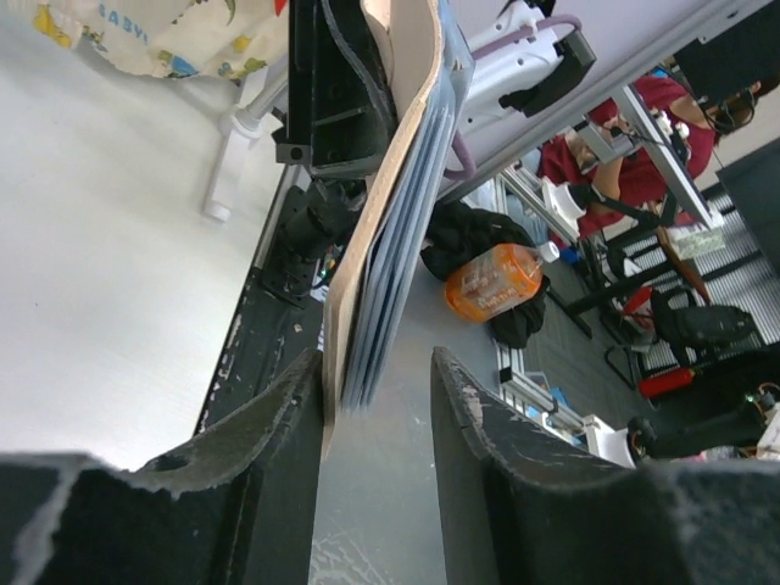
Quick check: is the orange bottle more than 5 cm wide? yes
In camera depth, does carrying the orange bottle to the beige cover at x=423, y=54 take it farther from the lens or closer to the lens? closer
Which way, up or down in the image, would the beige cover at x=423, y=54 have to slide to end up at the orange bottle? down
